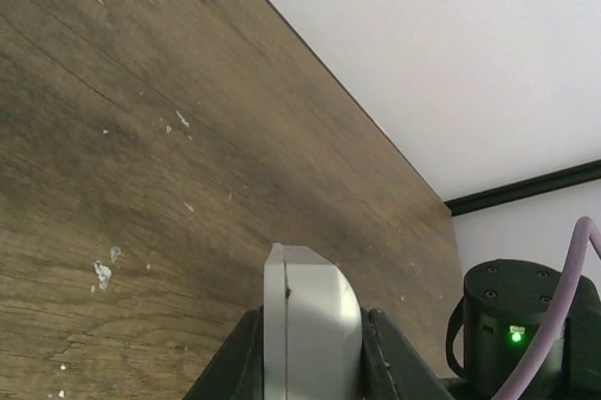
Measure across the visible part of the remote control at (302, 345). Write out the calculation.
Actual size ≈ 1.6 cm
Opposite edges: (264, 345), (361, 345)
Size in pixels = 361 - 264 = 97 px
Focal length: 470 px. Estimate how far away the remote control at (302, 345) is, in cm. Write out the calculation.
Depth = focal length × actual size / size in pixels = 470 × 1.6 / 97 = 7.8 cm
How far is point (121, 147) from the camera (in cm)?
30.1
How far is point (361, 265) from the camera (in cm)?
55.1
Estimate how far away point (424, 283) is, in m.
0.716
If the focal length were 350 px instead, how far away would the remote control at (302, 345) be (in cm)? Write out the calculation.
Depth = focal length × actual size / size in pixels = 350 × 1.6 / 97 = 5.8 cm
